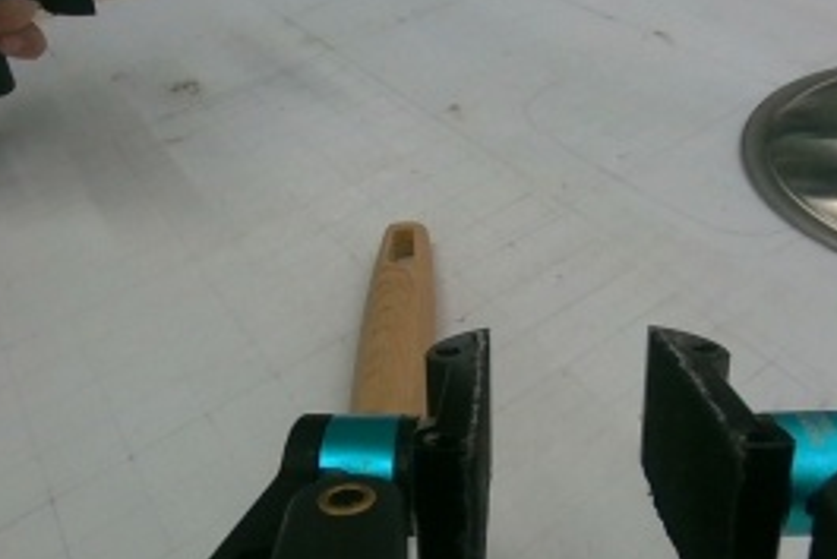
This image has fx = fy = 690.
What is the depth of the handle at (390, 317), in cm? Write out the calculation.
Real size ~ 2.3 cm
Edge pixels: (365, 314), (437, 325)
Size in pixels = sqrt((437 - 365)**2 + (325 - 314)**2) = 73 px
Distance from the camera = focal length * real size / size in pixels = 690 * 2.3 / 73 = 21.7 cm
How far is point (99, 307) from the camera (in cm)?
25.3
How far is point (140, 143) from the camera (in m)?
0.331
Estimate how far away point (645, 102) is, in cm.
30.9
